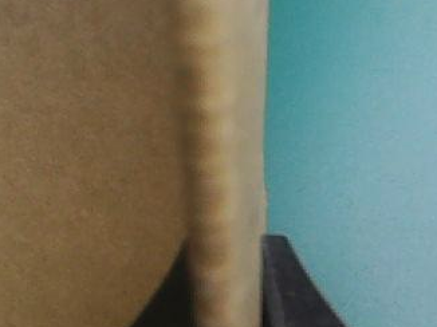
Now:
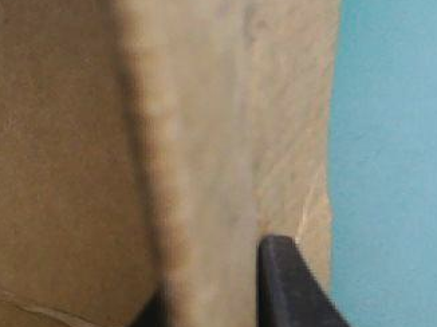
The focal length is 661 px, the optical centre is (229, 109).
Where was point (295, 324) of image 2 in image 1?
on the gripper
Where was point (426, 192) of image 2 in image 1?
[311, 176]
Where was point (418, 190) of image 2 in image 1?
[304, 175]
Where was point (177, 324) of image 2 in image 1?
on the gripper
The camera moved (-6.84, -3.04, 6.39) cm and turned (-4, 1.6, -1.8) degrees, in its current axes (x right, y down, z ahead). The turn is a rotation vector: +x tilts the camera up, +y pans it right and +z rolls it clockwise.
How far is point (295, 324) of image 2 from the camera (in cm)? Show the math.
Same point in image 1: it moves with the camera, so can't triangulate
Depth by eye ≈ 8.8 cm
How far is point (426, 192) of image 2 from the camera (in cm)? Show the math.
Same point in image 1: (311, 176)
Lens distortion: small
With the camera's turn undone = (311, 176) rotated by (4, -1.6, 1.8) degrees = (291, 132)
Parallax in x = 291 - 426 = -135 px
Pixels from centre = 291 - 229 = 62 px
Depth = (focal length · move right - pixels from centre · move ahead) / parallax = (661 · (-6.84) - 62 · 6.39) / (-135) = (-4521.24 - 396.18) / (-135) = -4917.42 / (-135) = 36.4 cm
